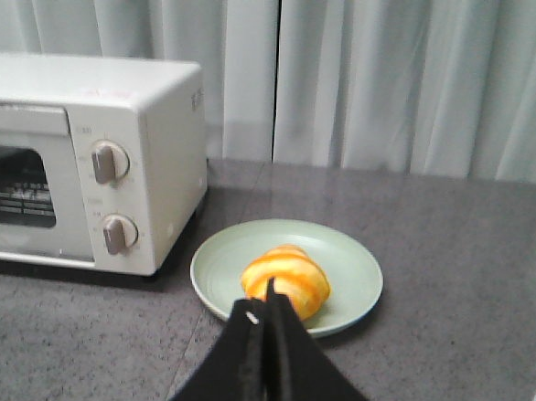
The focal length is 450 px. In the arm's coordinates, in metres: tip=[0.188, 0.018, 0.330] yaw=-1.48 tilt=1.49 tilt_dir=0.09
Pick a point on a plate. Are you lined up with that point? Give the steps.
Plate: pixel (353, 265)
Where the gripper would land if it went straight down: below the picture
Error right in the picture ≈ 0.102 m
Error up in the picture ≈ 0.331 m
Picture right, in the arm's axes = (cos(yaw), sin(yaw)) = (cos(-1.48), sin(-1.48)) = (0.091, -0.996)
Picture up, in the arm's axes = (-sin(yaw), cos(yaw)) = (0.996, 0.091)
Move = error right * picture right + error up * picture up = 0.102 * (0.091, -0.996) + 0.331 * (0.996, 0.091) = (0.339, -0.071) m
Goal = tip + move = (0.188, 0.018) + (0.339, -0.071) = (0.527, -0.053) m
Length of the move = sqrt(0.339^2 + (-0.071)^2) = 0.346 m
Lined up (within 0.02 m)? 0.346 >= 0.02, so no
